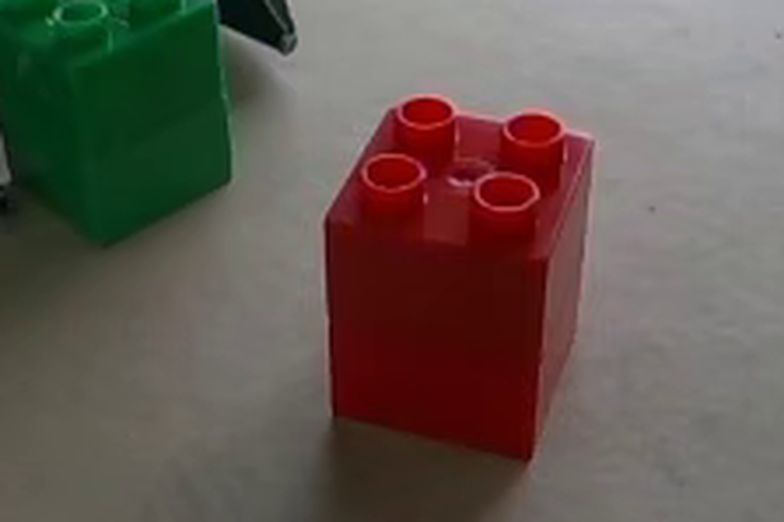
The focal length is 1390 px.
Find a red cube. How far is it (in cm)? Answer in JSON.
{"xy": [456, 225], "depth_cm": 18.3}
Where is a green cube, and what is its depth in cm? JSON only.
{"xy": [106, 61], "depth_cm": 22.7}
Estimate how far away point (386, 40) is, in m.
0.29
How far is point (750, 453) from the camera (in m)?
0.20
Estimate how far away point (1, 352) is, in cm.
23.0
